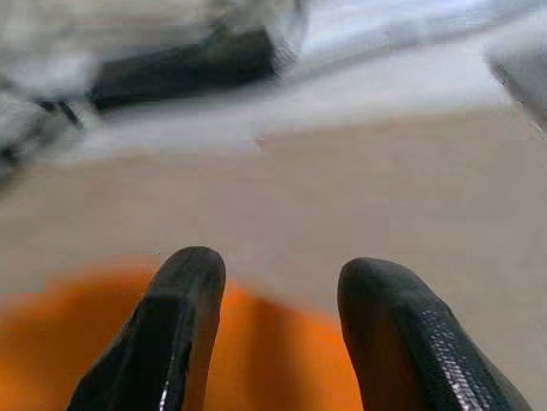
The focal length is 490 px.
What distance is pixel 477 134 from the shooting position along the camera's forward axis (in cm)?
26.6

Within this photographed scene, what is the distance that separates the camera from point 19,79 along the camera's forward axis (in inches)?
15.46

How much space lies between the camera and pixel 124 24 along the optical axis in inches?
14.91

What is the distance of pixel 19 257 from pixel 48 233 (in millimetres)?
20

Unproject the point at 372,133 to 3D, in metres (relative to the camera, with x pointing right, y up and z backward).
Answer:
(0.056, 0.041, -0.284)

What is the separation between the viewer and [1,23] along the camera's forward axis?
0.379m

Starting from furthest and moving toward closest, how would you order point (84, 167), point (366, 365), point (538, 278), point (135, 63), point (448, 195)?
point (135, 63) > point (84, 167) > point (448, 195) > point (538, 278) > point (366, 365)

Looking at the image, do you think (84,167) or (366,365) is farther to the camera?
(84,167)

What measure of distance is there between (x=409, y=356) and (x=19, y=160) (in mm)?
306

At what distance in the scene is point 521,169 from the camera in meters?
0.237

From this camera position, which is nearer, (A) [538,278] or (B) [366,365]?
(B) [366,365]

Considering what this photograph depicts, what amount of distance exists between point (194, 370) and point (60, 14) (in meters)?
0.392

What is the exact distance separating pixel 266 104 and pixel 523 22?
20.1 centimetres

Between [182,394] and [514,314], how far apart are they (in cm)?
14.5

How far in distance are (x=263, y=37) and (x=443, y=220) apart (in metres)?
0.207

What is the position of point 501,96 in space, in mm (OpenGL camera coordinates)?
(134, 64, -297)

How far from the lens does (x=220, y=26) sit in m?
0.360

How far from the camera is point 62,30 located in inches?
15.14

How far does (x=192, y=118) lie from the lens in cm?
33.6

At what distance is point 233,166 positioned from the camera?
0.276 meters

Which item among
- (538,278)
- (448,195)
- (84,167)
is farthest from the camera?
(84,167)

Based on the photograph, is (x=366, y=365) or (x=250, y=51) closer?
(x=366, y=365)

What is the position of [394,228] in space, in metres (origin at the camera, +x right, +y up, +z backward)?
(0.052, -0.011, -0.214)
